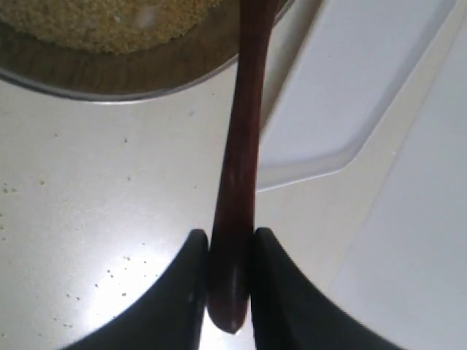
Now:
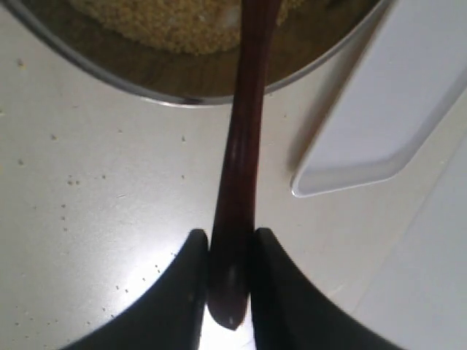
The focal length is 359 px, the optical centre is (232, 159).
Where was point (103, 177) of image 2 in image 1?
[42, 183]
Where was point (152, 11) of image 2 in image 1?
[64, 13]
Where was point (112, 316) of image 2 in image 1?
[66, 325]
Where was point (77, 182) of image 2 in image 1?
[13, 190]
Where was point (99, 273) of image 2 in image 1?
[48, 282]
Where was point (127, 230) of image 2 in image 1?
[73, 236]
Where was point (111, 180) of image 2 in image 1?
[50, 186]
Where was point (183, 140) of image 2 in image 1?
[126, 140]
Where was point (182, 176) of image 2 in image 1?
[128, 178]
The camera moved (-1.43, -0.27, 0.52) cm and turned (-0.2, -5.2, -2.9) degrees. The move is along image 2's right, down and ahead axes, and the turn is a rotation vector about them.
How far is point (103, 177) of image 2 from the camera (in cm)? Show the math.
Same point in image 1: (42, 183)
Lens distortion: small
Corrected for the turn = (42, 183) rotated by (0.2, 5.2, 2.9) degrees = (81, 172)
Parallax in x = 81 - 103 = -22 px
Pixels from centre = 81 - 232 = -151 px
Depth = (focal length · move right - pixels from centre · move ahead) / parallax = (359 · (-1.43) - (-151) · 0.52) / (-22) = (-513.37 - (-78.52)) / (-22) = -434.85 / (-22) = 19.8 cm
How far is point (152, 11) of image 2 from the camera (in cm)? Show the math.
Same point in image 1: (64, 13)
Lens distortion: small
Corrected for the turn = (64, 13) rotated by (0.2, 5.2, 2.9) degrees = (109, 10)
Parallax in x = 109 - 152 = -43 px
Pixels from centre = 109 - 232 = -123 px
Depth = (focal length · move right - pixels from centre · move ahead) / parallax = (359 · (-1.43) - (-123) · 0.52) / (-43) = (-513.37 - (-63.96)) / (-43) = -449.41 / (-43) = 10.5 cm
